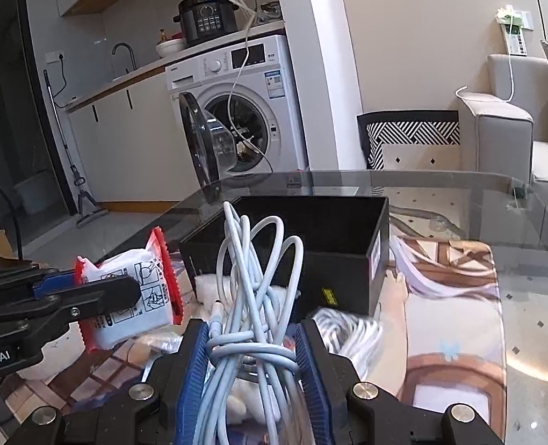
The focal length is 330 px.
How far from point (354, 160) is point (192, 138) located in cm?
76.0

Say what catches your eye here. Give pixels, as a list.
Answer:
- coiled white cable (252, 361)

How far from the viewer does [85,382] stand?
0.240 m

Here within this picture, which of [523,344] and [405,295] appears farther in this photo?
[523,344]

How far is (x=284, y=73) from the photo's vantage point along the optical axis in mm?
1187

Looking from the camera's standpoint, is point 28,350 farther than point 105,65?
No

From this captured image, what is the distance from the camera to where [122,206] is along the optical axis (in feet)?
7.170

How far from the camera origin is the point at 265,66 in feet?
3.905

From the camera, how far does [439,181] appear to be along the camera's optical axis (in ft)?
1.909

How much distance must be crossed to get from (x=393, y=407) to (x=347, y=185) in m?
0.612

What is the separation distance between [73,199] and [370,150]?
6.842ft

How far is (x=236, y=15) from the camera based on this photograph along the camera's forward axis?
56.15 inches

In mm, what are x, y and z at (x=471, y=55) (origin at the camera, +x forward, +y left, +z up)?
(1241, -965, 828)

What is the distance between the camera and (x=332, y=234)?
1.169 feet

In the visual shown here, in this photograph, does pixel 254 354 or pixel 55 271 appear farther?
pixel 55 271

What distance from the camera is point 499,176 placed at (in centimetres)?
52.7

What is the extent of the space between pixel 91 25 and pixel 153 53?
72.5cm

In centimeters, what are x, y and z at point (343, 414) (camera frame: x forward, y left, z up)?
(6.9, -1.8, -4.6)
